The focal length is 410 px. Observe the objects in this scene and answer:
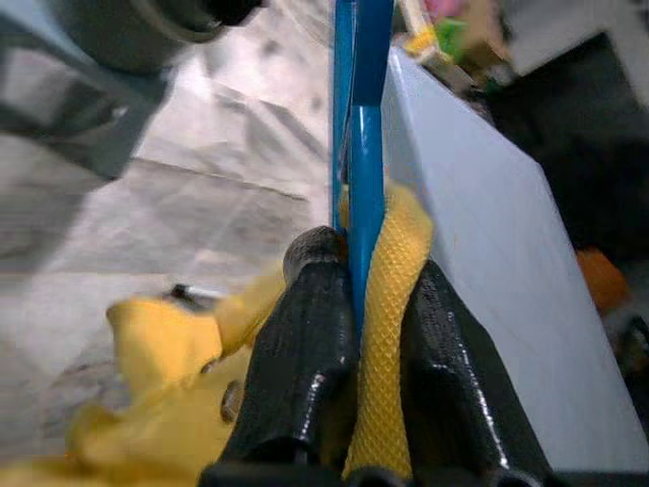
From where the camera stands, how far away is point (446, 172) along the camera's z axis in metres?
0.51

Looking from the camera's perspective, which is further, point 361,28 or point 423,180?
point 423,180

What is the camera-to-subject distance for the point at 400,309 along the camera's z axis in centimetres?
6.4

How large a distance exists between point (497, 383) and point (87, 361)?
903 mm

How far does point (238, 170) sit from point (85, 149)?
401 millimetres

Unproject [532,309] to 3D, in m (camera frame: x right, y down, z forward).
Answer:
(0.304, 0.103, 0.594)

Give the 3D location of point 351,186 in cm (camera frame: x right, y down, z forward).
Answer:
(0.5, -1.0, 7.6)

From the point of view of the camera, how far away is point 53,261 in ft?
2.66

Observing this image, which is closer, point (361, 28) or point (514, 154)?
point (361, 28)

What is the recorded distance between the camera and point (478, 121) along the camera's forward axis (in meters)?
0.71

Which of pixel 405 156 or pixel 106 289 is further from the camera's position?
pixel 106 289

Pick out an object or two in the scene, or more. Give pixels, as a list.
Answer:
- blue hanger (357,152)

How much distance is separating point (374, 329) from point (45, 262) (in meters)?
0.93

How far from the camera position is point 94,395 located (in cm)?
77.9

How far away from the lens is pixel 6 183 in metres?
0.80

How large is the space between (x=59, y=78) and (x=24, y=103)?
0.325 ft

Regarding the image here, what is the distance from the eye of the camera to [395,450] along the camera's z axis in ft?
0.20

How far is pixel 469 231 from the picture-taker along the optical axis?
0.50 meters
